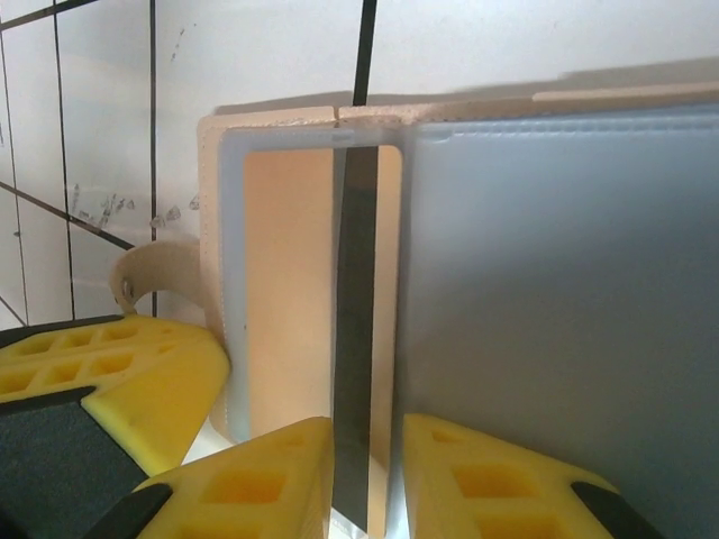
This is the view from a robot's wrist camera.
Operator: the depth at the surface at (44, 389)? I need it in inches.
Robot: 4.4
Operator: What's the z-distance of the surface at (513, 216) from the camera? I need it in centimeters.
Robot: 7.3
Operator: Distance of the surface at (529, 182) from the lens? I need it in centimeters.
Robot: 7.1
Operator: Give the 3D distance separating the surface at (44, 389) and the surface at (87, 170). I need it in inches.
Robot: 5.4
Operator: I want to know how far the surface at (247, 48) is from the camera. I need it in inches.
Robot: 4.8
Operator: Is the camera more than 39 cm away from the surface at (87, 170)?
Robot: no
